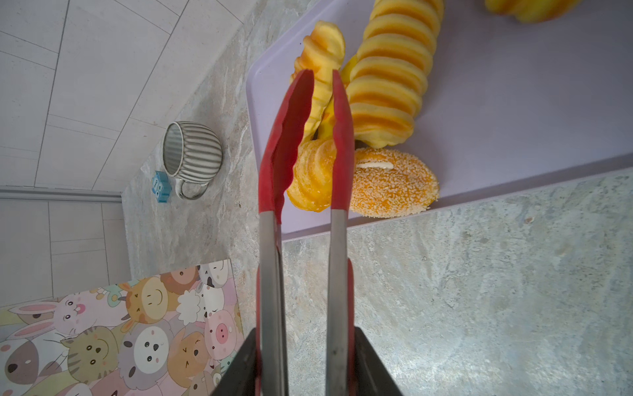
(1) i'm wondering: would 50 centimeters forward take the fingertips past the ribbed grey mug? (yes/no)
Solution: Yes.
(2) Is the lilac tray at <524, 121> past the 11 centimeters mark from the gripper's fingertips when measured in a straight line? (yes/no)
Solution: Yes.
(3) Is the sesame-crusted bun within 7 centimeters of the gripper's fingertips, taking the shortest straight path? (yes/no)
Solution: No.
